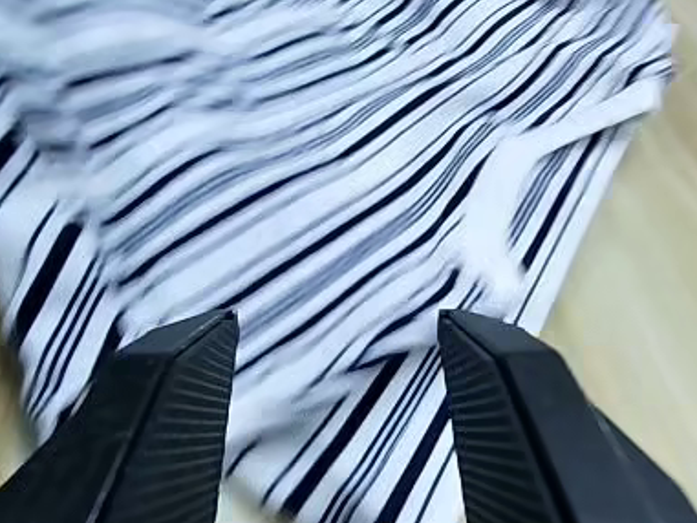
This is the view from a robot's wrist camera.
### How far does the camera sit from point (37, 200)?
13.8 centimetres

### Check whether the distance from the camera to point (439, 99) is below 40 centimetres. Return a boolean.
True

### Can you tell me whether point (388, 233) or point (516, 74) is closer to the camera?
Point (388, 233)

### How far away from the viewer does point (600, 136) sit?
22.8 centimetres

